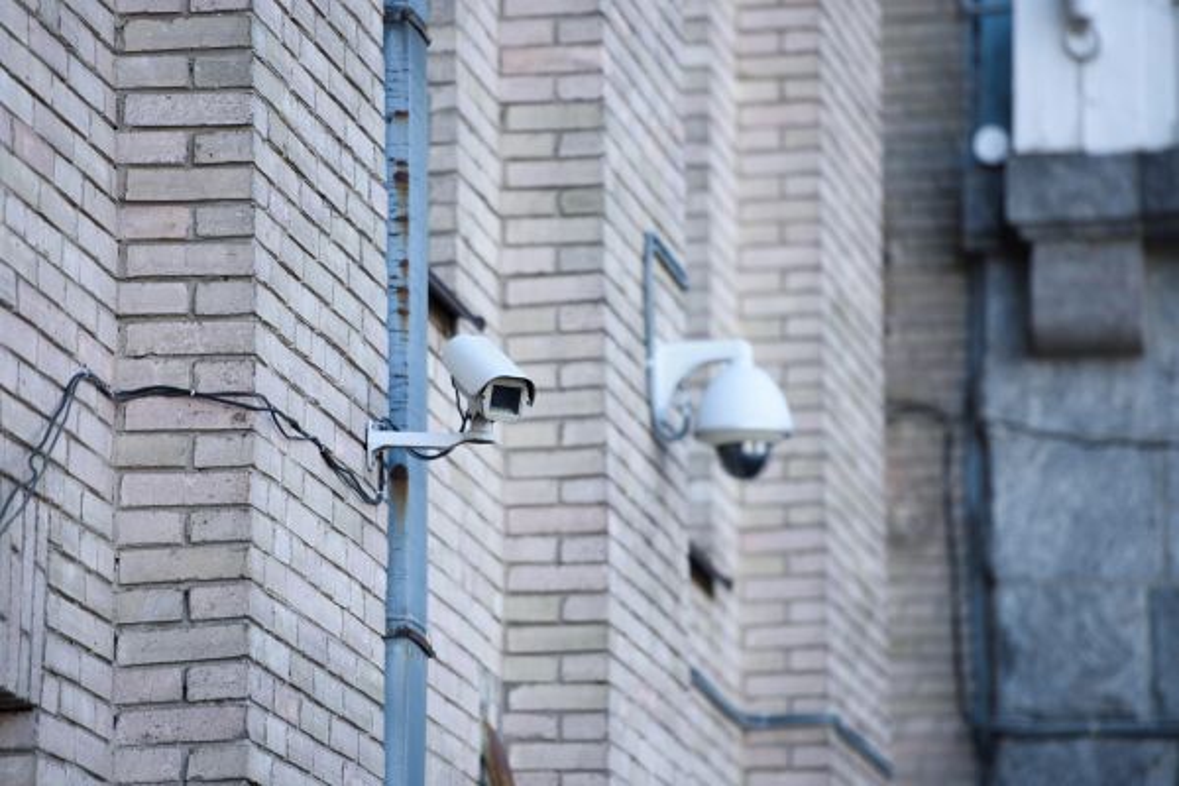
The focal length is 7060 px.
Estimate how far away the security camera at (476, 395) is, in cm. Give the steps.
Edges: (491, 339), (370, 459)
Real size ≈ 36.4 cm
Size in pixels = √((491 − 370)² + (459 − 339)²) = 170 px
Distance from the camera = focal length × real size ÷ size in pixels = 7060 × 36.4 ÷ 170 = 1511.7 cm
